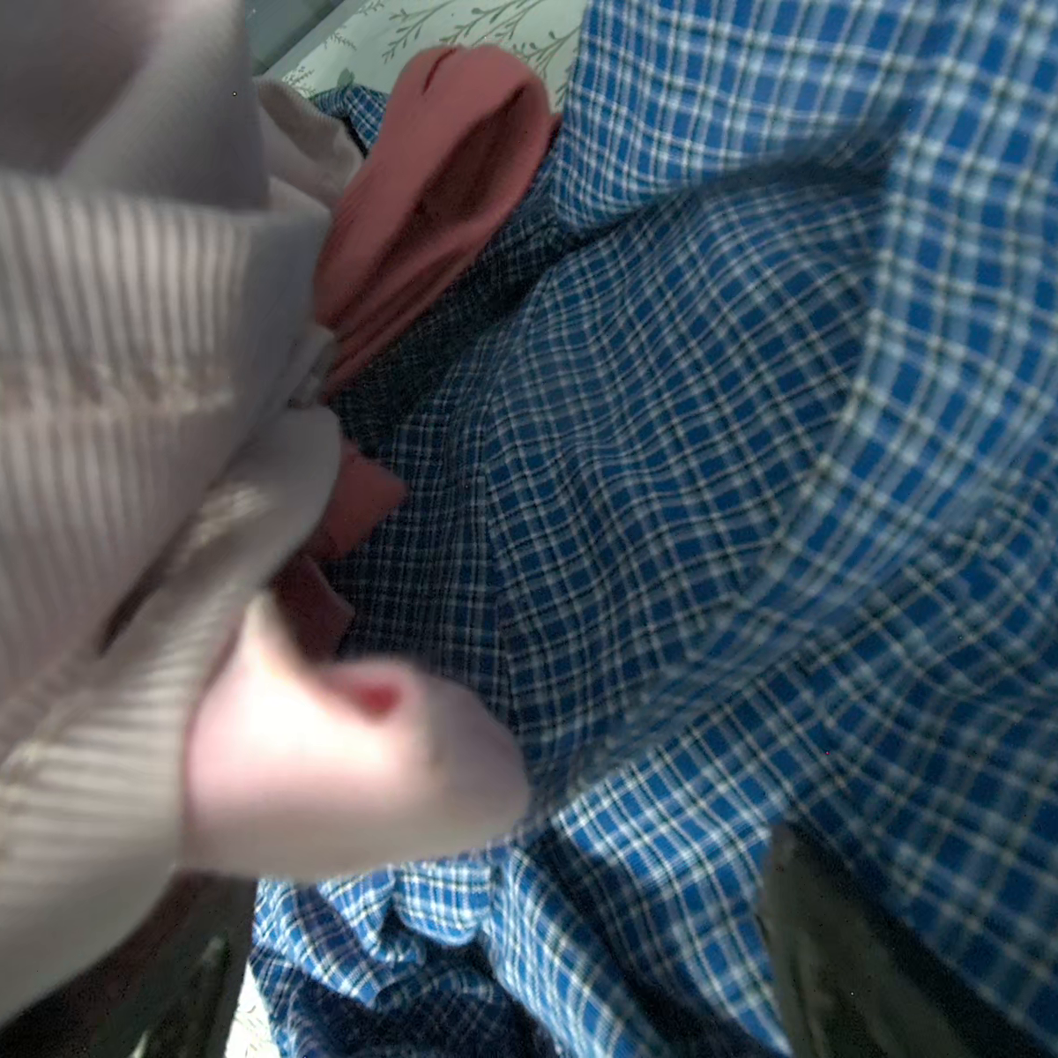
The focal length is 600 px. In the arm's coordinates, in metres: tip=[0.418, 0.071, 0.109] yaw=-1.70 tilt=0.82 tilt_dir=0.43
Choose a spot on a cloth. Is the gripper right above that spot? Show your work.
Cloth: pixel (938, 531)
Where the gripper would land: (576, 817)
Gap right in the picture ≈ 0.064 m
Gap up in the picture ≈ 0.047 m
Picture right, in the arm's axes = (cos(yaw), sin(yaw)) = (cos(-1.70), sin(-1.70)) = (-0.129, -0.992)
Picture up, in the arm's axes = (-sin(yaw), cos(yaw)) = (0.992, -0.129)
Move = gap right × picture right + gap up × picture up = 0.064 × (-0.129, -0.992) + 0.047 × (0.992, -0.129) = (0.038, -0.070) m
Goal = tip + move = (0.418, 0.071) + (0.038, -0.070) = (0.456, 0.001) m
Distance to move = √(0.038² + (-0.070)²) = 0.080 m
Lined up (within 0.02 m)? 0.080 ≥ 0.02, so no
